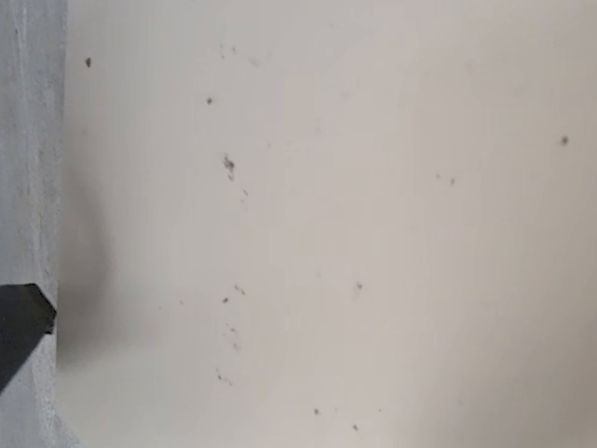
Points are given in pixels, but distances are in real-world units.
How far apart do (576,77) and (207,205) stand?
0.117m

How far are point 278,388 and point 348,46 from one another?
76mm

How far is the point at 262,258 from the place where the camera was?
0.536 ft

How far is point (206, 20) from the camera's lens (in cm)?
18.7

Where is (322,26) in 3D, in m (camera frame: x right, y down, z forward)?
(0.007, -0.037, 0.143)

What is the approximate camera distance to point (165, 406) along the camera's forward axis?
22.1cm

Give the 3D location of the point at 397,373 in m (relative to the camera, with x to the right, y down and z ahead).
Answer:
(0.019, 0.028, 0.124)

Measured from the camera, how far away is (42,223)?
1.228 feet

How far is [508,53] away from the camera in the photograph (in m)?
0.101

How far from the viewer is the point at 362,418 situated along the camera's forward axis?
133 millimetres

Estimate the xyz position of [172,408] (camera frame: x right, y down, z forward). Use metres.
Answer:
(-0.038, 0.056, 0.216)

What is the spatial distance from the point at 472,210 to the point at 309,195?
0.048m

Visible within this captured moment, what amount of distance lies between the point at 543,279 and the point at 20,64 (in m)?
0.352

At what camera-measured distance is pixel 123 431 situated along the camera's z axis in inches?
10.31

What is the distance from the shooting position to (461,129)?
0.359 feet

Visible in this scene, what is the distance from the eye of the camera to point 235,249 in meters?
0.175
